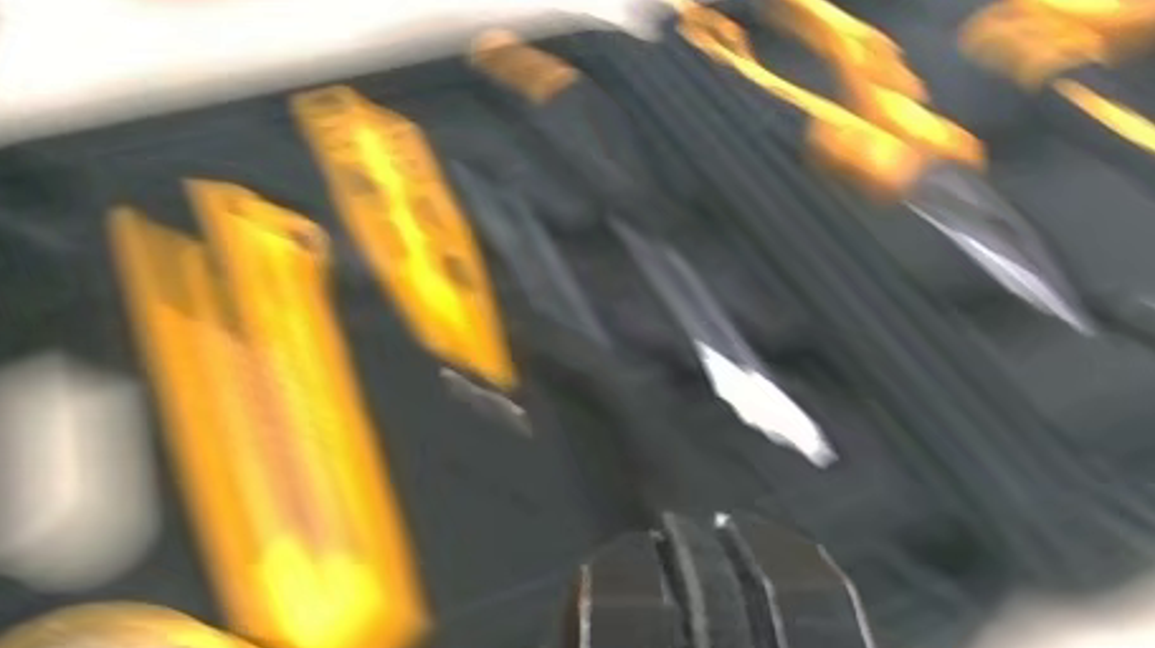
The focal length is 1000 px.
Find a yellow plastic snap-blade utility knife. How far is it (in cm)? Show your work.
Location: (269, 431)
Endpoints: (176, 461), (363, 409)
Apparent size = sqrt((363 - 176)^2 + (461 - 409)^2) = 194 px
Real size: about 3.7 cm
Distance from the camera = focal length * real size / apparent size = 1000 * 3.7 / 194 = 19.1 cm
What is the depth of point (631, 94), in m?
0.271
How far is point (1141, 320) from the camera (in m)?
0.211
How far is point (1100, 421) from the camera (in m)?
0.196
